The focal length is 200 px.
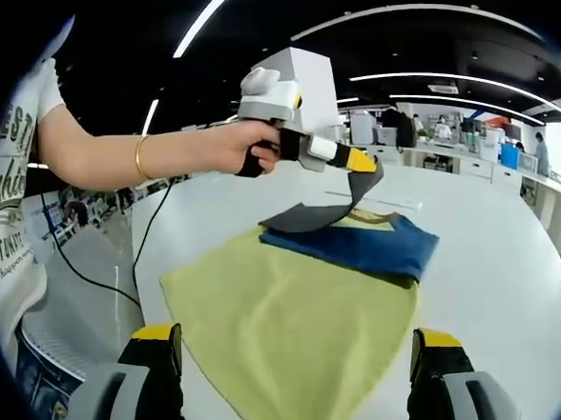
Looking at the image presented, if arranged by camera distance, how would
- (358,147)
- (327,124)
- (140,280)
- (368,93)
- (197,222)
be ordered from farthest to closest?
(368,93) → (327,124) → (358,147) → (197,222) → (140,280)

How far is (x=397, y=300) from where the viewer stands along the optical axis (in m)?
0.18

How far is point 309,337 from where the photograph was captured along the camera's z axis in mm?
171

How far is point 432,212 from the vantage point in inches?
14.96

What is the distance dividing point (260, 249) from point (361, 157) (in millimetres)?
225

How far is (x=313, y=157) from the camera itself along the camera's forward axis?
0.715 feet

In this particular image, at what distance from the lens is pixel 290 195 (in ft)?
2.09

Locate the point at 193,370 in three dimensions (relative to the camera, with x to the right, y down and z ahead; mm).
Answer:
(-98, 165, 150)

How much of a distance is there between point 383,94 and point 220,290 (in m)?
6.64

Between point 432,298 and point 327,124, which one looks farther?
point 327,124

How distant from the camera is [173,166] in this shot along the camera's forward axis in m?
0.20

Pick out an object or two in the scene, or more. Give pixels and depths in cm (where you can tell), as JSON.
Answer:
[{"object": "white table", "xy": [500, 311]}, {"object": "black cable", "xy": [145, 236]}, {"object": "wide yellow-green sheet", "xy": [285, 321], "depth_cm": 19.7}, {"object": "garment", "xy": [357, 243], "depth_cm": 31.2}]

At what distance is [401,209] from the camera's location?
16.86 inches

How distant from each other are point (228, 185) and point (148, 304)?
2.494 ft

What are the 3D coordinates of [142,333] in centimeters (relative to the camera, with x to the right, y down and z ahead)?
(-7.2, 5.9, 7.1)

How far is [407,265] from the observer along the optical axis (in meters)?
0.23

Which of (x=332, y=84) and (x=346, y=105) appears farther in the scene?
(x=346, y=105)

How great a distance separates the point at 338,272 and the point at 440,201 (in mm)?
421
